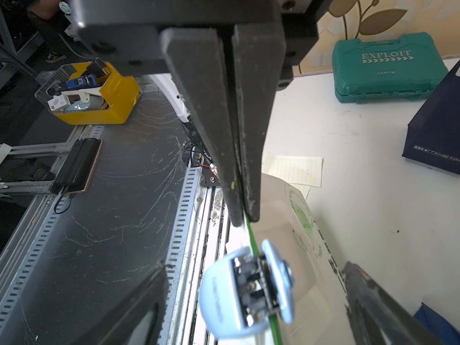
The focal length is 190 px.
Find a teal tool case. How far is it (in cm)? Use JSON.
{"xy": [393, 68], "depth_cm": 47.3}
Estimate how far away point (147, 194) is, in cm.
49.6
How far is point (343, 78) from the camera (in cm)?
48.7
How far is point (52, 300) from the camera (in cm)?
41.8
